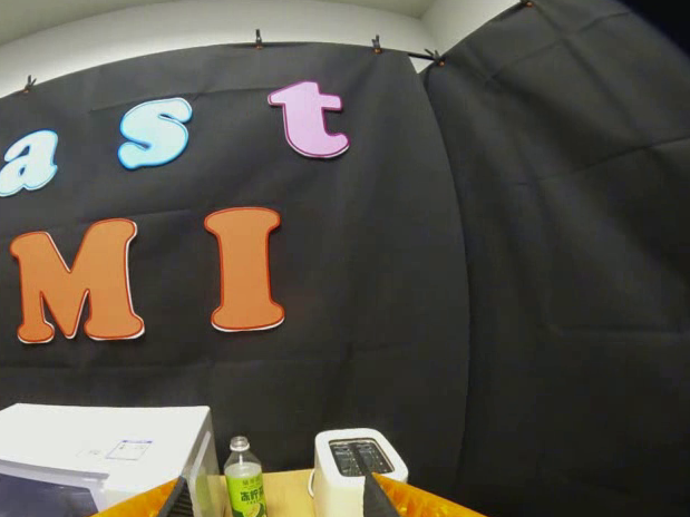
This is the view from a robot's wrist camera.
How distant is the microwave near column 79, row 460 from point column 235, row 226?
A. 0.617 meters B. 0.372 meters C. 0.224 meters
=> A.
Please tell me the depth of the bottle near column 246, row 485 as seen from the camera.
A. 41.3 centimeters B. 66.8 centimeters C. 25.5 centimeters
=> A.
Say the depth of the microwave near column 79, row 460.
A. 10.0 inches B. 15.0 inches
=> A.
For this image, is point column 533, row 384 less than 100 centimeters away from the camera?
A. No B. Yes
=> B.
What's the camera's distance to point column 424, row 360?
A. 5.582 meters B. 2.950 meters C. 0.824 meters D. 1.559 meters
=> C.
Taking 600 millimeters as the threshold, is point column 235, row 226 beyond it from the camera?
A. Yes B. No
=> A.
